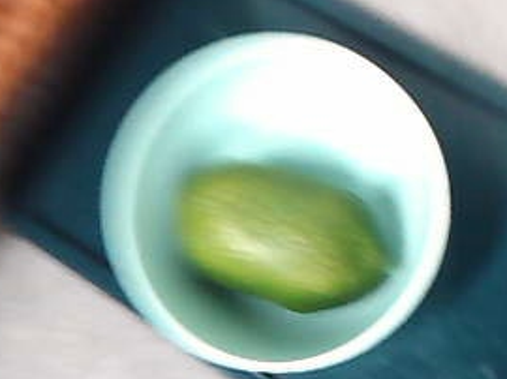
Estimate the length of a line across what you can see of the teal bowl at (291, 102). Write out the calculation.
Actual size ~ 12.4 cm
Opposite edges: (276, 32), (276, 372)
Apparent size = 372 - 32 = 340 px
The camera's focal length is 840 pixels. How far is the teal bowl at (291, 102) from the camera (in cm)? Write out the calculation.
Distance from the camera = focal length * actual size / apparent size = 840 * 12.4 / 340 = 30.6 cm
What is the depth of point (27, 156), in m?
0.378
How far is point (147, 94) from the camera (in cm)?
37.6
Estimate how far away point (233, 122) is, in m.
0.333
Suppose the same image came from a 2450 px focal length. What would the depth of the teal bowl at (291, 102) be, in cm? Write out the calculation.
Distance from the camera = focal length * actual size / apparent size = 2450 * 12.4 / 340 = 89.4 cm
